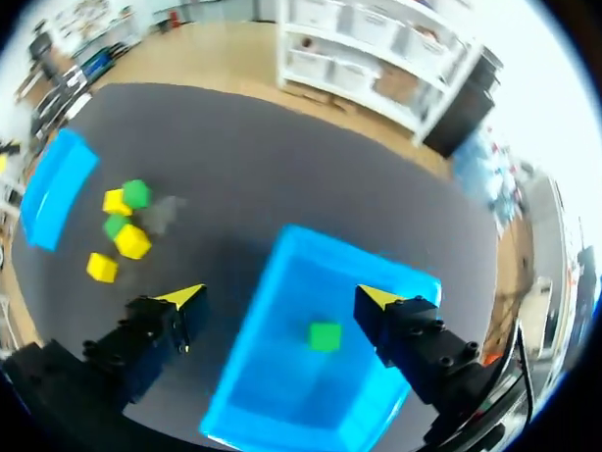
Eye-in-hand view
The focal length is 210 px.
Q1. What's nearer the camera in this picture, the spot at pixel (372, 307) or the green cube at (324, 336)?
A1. The spot at pixel (372, 307)

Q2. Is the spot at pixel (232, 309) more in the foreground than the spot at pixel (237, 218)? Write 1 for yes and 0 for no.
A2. 1

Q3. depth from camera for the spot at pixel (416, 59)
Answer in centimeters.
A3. 75 cm

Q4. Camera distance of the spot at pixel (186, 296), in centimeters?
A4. 8 cm

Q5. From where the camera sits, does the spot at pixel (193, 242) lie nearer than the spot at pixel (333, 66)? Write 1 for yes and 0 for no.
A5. 1

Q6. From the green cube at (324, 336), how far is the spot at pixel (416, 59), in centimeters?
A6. 136 cm

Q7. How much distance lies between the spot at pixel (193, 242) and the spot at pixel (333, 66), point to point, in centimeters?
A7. 141 cm

